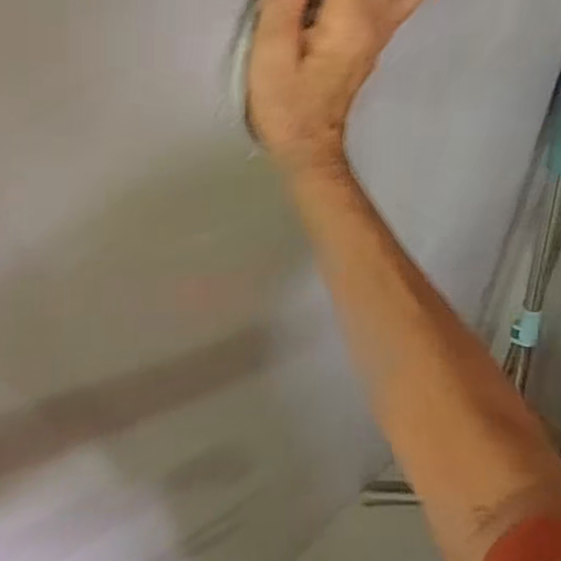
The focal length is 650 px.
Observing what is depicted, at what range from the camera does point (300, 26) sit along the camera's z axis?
0.29 metres

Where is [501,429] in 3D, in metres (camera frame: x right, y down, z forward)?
(0.103, 0.065, 0.309)

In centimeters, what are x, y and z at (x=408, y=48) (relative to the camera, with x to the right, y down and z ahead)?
(10.2, -18.6, 48.3)

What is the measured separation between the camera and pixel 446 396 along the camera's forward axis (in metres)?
0.32

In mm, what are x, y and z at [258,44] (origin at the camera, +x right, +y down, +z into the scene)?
(-10, -116, 301)

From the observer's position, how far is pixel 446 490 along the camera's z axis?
32.8cm

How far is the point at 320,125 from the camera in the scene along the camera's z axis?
30.4 centimetres

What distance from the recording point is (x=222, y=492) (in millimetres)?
735

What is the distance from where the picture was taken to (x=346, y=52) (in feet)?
0.94

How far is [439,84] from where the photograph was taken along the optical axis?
493 mm

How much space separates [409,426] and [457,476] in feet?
0.10

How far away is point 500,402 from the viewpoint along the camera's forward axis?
12.28 inches

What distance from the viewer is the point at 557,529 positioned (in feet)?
0.96
